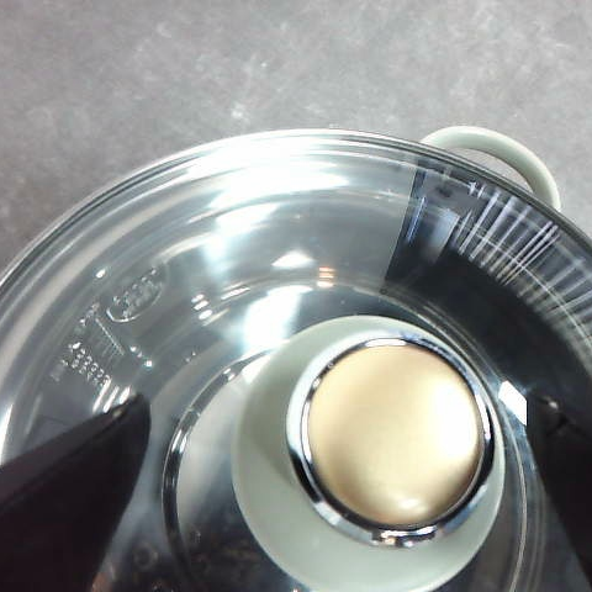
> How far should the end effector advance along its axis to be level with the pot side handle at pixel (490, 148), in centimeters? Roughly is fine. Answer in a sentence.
Projected onto the approach axis, the distance from the fingertips to the pot side handle at pixel (490, 148) comes to 14 cm.
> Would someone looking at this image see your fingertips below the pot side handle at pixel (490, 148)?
Yes.
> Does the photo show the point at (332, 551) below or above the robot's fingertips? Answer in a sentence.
The point at (332, 551) appears below the robot's fingertips in the photo.
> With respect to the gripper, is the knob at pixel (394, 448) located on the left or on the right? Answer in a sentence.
In the photo, the knob at pixel (394, 448) is found to the right of the gripper.
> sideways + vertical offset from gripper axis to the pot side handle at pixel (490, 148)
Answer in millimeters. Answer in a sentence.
The alignment correction needed for the pot side handle at pixel (490, 148) in the gripper frame is 68 mm to the right and 46 mm up.
